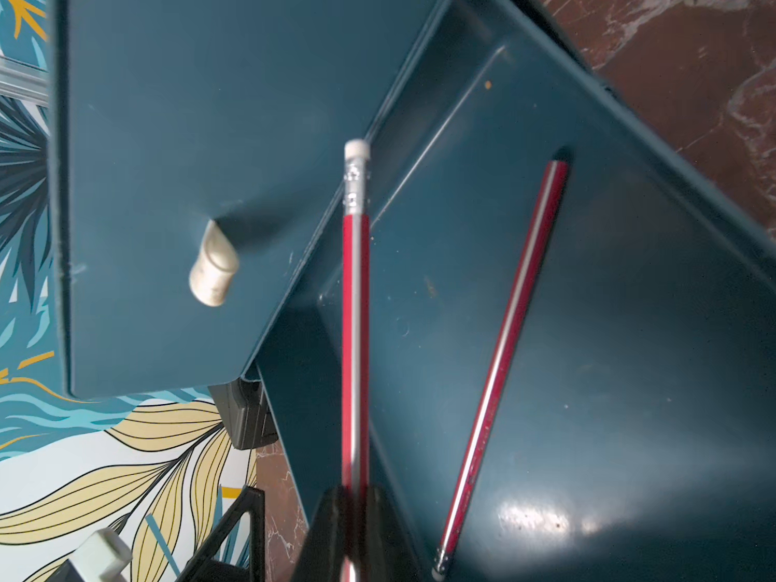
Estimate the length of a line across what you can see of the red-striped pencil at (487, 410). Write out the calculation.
Physical span ~ 18.7 cm
Opposite edges: (439, 581), (559, 161)
Span in the image = sqrt((559 - 439)**2 + (581 - 161)**2) = 437 px
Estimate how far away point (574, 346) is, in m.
0.130
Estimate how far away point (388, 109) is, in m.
0.100
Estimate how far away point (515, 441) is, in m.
0.148
